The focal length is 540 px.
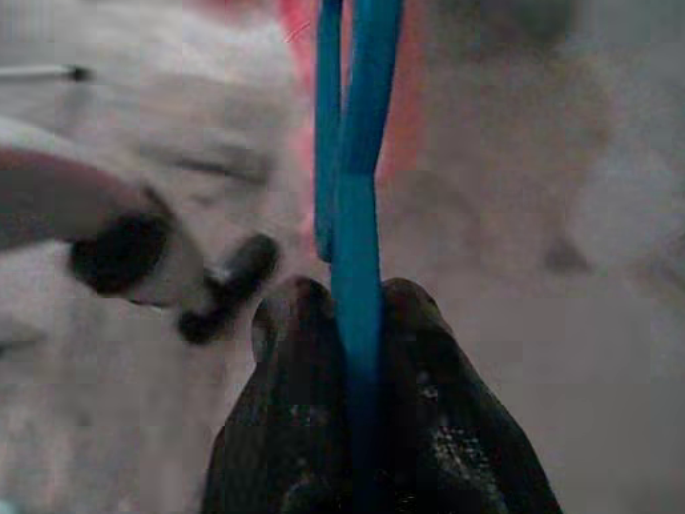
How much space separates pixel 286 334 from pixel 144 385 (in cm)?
70.5

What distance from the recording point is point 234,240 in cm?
74.2

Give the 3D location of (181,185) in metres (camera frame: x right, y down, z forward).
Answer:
(-0.239, -0.105, 0.784)

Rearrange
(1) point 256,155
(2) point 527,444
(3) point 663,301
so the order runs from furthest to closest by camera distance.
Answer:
(1) point 256,155
(3) point 663,301
(2) point 527,444

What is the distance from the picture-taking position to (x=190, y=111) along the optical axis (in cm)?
81.6

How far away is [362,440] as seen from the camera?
6.9 cm

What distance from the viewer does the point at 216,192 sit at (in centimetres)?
77.0

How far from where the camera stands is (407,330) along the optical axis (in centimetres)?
7.2

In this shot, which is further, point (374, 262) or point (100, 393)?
point (100, 393)

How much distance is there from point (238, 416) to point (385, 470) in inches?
0.78

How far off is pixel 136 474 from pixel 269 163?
0.459 metres

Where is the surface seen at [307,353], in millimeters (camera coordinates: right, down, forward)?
(-4, 12, 69)

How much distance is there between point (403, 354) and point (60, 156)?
1.056 ft

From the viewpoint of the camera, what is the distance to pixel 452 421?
6.2cm

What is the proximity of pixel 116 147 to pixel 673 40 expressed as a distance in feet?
2.792

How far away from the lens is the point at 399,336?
0.072 meters

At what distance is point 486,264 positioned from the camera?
674 mm

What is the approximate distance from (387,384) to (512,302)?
0.619 metres

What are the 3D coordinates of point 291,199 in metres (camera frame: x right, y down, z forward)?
(-0.070, -0.079, 0.742)

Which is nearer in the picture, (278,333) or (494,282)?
(278,333)

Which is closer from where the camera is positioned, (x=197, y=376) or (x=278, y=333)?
(x=278, y=333)

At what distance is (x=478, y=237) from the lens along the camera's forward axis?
0.685m

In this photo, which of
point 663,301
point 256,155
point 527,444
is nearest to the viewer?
point 527,444
